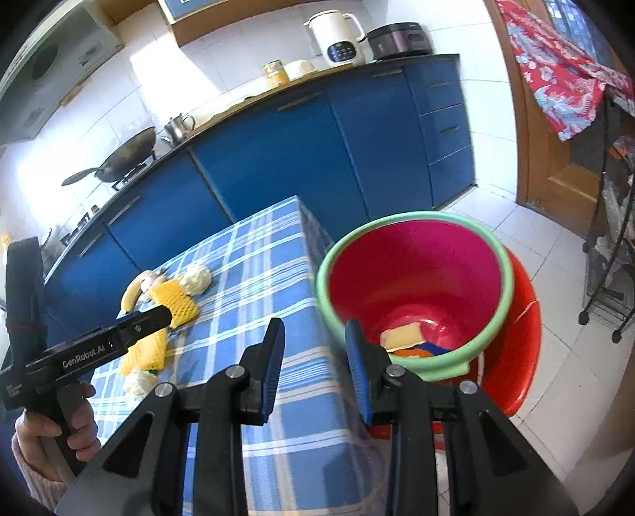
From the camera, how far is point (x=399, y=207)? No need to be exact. I'd say 1018 millimeters.
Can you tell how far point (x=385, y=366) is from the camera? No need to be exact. 82 millimeters, roughly.
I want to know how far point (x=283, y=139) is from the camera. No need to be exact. It's 697 millimeters away.
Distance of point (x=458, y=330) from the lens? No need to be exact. Point (x=458, y=330) sits about 407 millimeters away.
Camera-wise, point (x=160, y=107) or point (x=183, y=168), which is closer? Point (x=183, y=168) is closer to the camera.
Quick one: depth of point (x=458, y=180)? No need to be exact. 1095 millimeters from the camera.
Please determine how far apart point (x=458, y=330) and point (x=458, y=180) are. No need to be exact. It's about 1020 millimeters.
